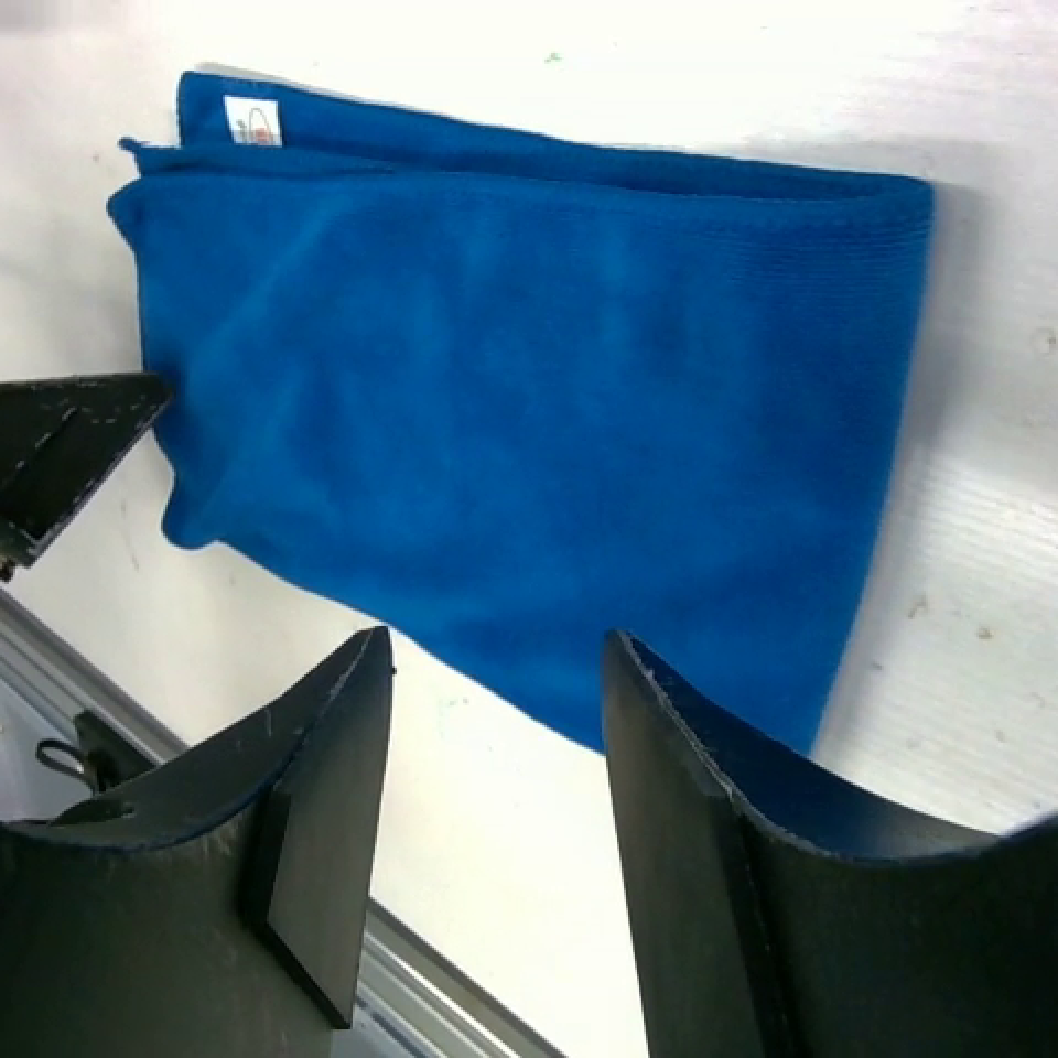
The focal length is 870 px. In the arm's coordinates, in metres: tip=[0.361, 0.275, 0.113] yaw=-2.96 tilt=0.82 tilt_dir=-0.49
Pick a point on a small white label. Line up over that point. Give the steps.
Small white label: pixel (252, 120)
Going straight down, the gripper lands at: (727, 507)
Error right in the picture ≈ -0.181 m
Error up in the picture ≈ 0.091 m
Picture right, in the arm's axes = (cos(yaw), sin(yaw)) = (cos(-2.96), sin(-2.96)) = (-0.984, -0.181)
Picture up, in the arm's axes = (-sin(yaw), cos(yaw)) = (0.181, -0.984)
Move = error right · picture right + error up · picture up = -0.181 · (-0.984, -0.181) + 0.091 · (0.181, -0.984) = (0.195, -0.057) m
Goal = tip + move = (0.361, 0.275) + (0.195, -0.057) = (0.556, 0.218) m
Distance to move = √(0.195² + (-0.057)²) = 0.203 m
Lined up to begin with (within 0.02 m)? 0.203 ≥ 0.02, so no
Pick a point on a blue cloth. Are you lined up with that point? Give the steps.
Blue cloth: pixel (525, 395)
Going straight down, the gripper lands at: (727, 507)
Error right in the picture ≈ -0.063 m
Error up in the picture ≈ 0.019 m
Picture right, in the arm's axes = (cos(yaw), sin(yaw)) = (cos(-2.96), sin(-2.96)) = (-0.984, -0.181)
Picture up, in the arm's axes = (-sin(yaw), cos(yaw)) = (0.181, -0.984)
Move = error right · picture right + error up · picture up = -0.063 · (-0.984, -0.181) + 0.019 · (0.181, -0.984) = (0.065, -0.007) m
Goal = tip + move = (0.361, 0.275) + (0.065, -0.007) = (0.426, 0.268) m
Distance to move = √(0.065² + (-0.007)²) = 0.065 m
Lined up (within 0.02 m)? 0.065 ≥ 0.02, so no
